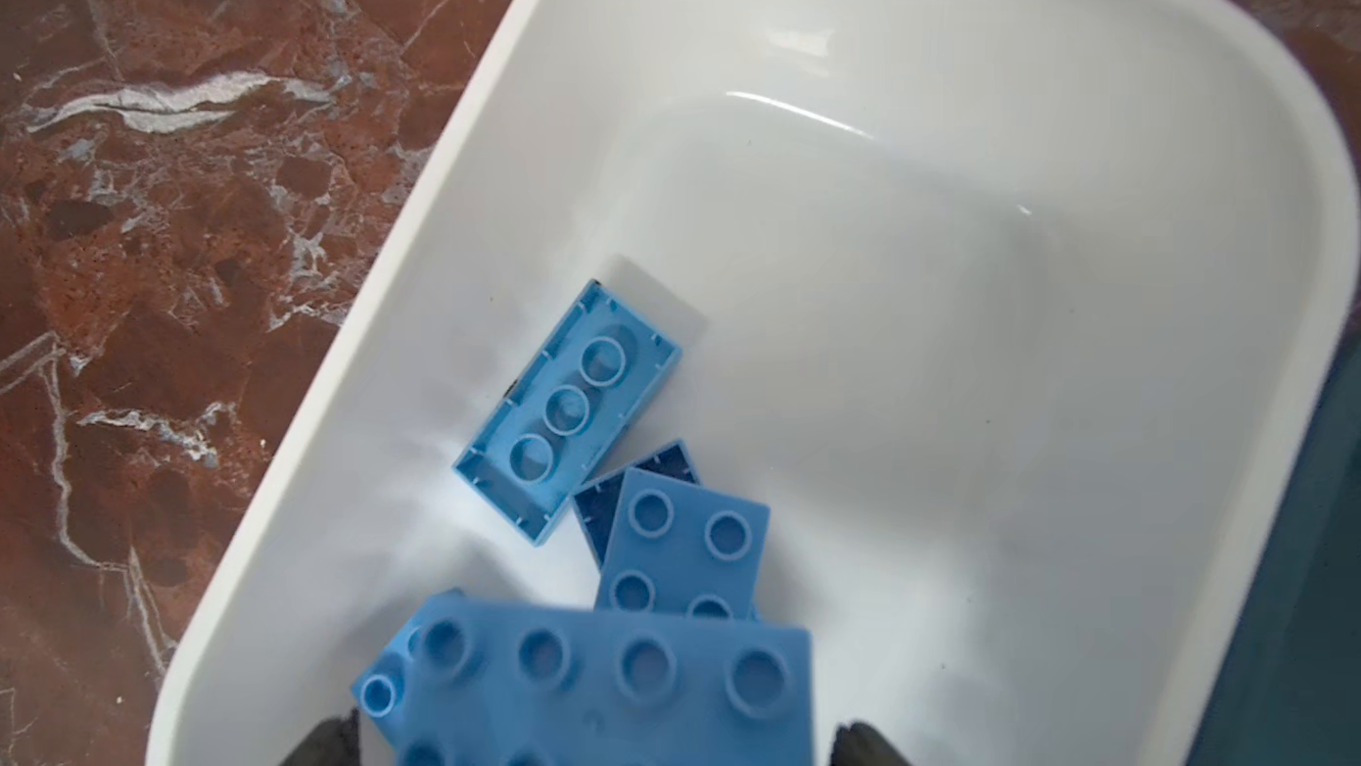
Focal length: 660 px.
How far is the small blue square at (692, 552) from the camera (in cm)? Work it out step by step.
Real span ≈ 3.1 cm
Endpoints: (610, 537), (758, 565)
Span in pixels = √((758 − 610)² + (565 − 537)²) = 151 px
Distance = focal length × real span / span in pixels = 660 × 3.1 / 151 = 13.5 cm
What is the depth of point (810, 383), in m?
0.184
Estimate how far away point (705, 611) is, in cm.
13.8
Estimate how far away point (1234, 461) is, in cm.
11.0
